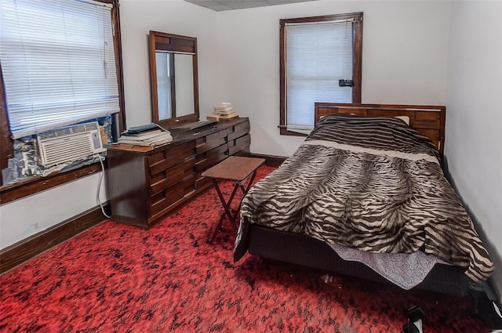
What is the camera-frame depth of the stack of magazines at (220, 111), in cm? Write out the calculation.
Opposite edges: (206, 118), (237, 114)
True size parallel to the image plane ≈ 39.8 cm
Apparent size = √((237 - 206)² + (118 - 114)²) = 31 px
Focal length ≈ 360 px
Depth = focal length · true size / apparent size = 360 · 39.8 / 31 = 462.2 cm
